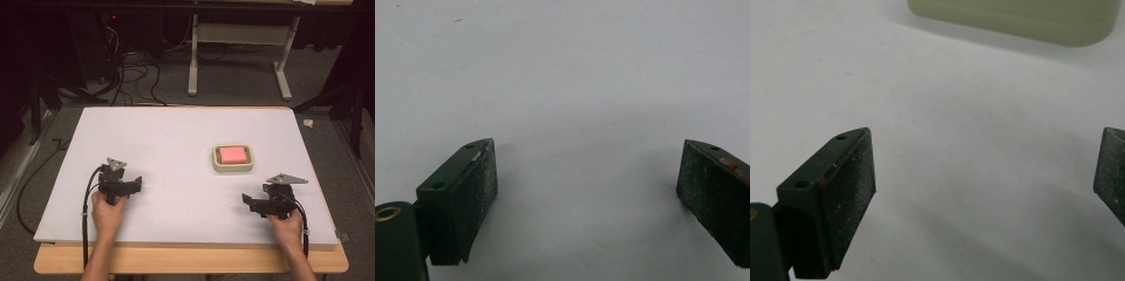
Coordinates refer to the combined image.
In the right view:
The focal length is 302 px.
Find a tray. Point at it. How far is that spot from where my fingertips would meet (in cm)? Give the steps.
Where the fingertips would meet: at (983, 151), depth: about 11.2 cm
Tray: at (1013, 3), depth: about 14.8 cm
Ahead = object depth - fingertip depth = 14.8 - 11.2 = 3.6 cm
Right of the fingertips: about 1.8 cm
Down from the fingertips: about -7.1 cm
Straight-line distance = sqrt(ahead^2 + right^2 + down^2) = sqrt(3.6^2 + 1.8^2 + (-7.1)^2) = 8.2 cm
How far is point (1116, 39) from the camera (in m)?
0.15
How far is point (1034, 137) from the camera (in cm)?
13.1
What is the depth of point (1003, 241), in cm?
11.1
